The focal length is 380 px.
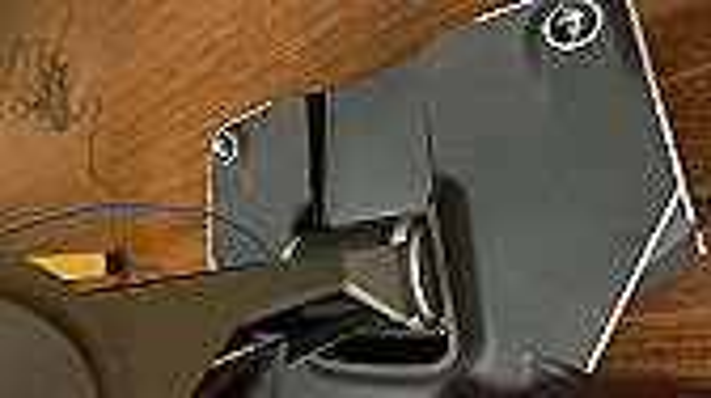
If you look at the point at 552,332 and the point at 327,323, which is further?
the point at 552,332

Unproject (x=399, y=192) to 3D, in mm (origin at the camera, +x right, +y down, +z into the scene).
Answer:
(62, -8, 523)

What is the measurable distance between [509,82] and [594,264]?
0.22m

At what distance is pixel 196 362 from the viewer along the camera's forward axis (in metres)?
0.18

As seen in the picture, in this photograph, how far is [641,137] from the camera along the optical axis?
371mm

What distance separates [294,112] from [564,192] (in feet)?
1.33

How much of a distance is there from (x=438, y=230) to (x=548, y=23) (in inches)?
10.21

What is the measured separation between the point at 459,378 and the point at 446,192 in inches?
8.13

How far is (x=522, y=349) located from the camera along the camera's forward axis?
393 millimetres

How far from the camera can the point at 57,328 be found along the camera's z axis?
0.416 ft

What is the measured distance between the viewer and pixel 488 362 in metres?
0.40

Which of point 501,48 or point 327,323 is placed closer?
point 327,323

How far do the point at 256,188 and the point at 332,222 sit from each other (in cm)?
15.2

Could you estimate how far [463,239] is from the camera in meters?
0.43

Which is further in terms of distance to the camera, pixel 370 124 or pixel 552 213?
pixel 370 124

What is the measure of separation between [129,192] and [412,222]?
0.94 meters

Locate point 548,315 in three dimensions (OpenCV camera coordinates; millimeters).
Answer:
(197, 119, 389)

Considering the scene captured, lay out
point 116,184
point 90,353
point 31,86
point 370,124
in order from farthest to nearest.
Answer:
point 31,86 → point 116,184 → point 370,124 → point 90,353

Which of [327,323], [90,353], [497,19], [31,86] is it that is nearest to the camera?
[90,353]

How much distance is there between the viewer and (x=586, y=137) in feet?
1.30

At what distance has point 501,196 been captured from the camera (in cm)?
42.7

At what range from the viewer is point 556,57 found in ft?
1.38

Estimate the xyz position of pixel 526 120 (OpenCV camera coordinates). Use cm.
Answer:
(19.3, -8.8, 42.9)
